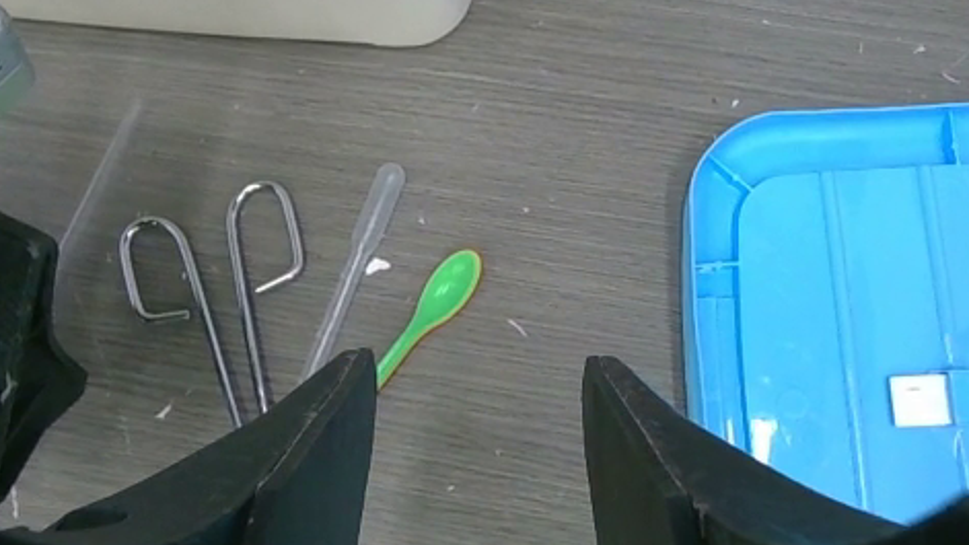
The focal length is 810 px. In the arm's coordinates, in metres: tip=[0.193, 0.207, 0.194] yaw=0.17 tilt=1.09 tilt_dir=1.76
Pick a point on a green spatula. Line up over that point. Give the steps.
Green spatula: pixel (451, 282)
Where the gripper would land: (504, 417)
Offset right in the picture ≈ -0.021 m
Offset up in the picture ≈ 0.054 m
Picture right, in the arm's axes = (cos(yaw), sin(yaw)) = (cos(0.17), sin(0.17)) = (0.986, 0.169)
Picture up, in the arm's axes = (-sin(yaw), cos(yaw)) = (-0.169, 0.986)
Move = offset right × picture right + offset up × picture up = -0.021 × (0.986, 0.169) + 0.054 × (-0.169, 0.986) = (-0.030, 0.050) m
Goal = tip + move = (0.193, 0.207) + (-0.030, 0.050) = (0.163, 0.257) m
Length of the move = √((-0.030)² + 0.050²) = 0.058 m
Lined up already (within 0.02 m)? 0.058 ≥ 0.02, so no
